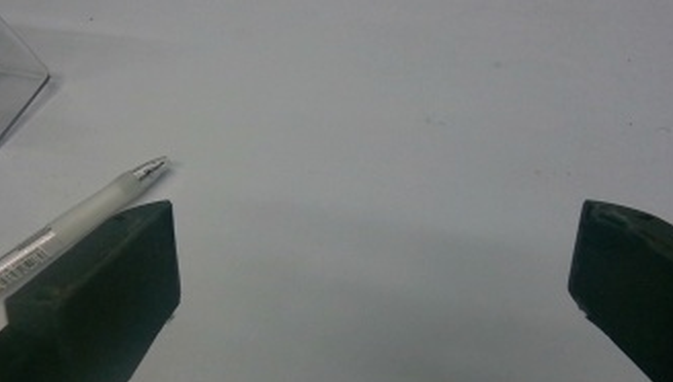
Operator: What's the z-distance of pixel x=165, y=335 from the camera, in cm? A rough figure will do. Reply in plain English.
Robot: It's roughly 16 cm from the lens.
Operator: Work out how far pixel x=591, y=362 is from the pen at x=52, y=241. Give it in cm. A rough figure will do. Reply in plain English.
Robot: Just about 20 cm.
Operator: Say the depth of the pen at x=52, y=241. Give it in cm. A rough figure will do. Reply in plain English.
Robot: It's 18 cm away.
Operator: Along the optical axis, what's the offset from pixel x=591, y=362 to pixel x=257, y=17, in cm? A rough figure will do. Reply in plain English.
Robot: That's about 13 cm.
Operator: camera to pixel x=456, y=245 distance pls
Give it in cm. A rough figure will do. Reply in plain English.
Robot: Looks like 17 cm.
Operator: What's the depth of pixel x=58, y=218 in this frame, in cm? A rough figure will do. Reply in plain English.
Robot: Around 18 cm.
